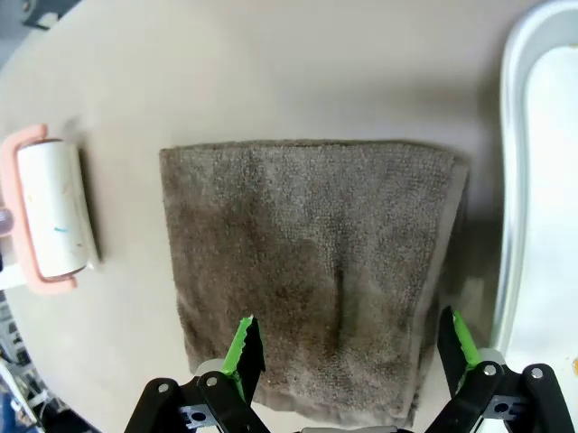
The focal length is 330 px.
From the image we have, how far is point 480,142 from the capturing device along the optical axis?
0.120 m

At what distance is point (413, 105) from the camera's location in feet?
0.422

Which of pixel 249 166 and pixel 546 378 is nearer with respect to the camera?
pixel 546 378

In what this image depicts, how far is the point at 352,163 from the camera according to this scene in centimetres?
13.2

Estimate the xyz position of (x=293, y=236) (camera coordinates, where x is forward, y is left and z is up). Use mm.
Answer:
(158, -4, -5)

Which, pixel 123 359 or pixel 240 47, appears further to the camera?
pixel 123 359

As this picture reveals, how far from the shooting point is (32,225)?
203 millimetres

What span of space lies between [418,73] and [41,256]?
0.277m

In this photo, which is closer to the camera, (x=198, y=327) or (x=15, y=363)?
(x=198, y=327)

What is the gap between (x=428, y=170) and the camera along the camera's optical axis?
4.52 inches

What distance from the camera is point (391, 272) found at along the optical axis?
139mm

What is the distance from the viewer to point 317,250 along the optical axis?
0.509 ft

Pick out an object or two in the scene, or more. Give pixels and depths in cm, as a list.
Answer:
- folded brown cloth (307, 262): 15.8 cm

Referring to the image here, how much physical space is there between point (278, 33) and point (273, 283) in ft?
0.418

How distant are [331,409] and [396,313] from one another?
2.97 inches

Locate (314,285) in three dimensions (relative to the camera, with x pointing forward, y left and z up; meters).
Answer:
(0.159, -0.015, -0.029)

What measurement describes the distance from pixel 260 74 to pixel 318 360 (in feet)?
0.499

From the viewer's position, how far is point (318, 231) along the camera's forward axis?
153 millimetres
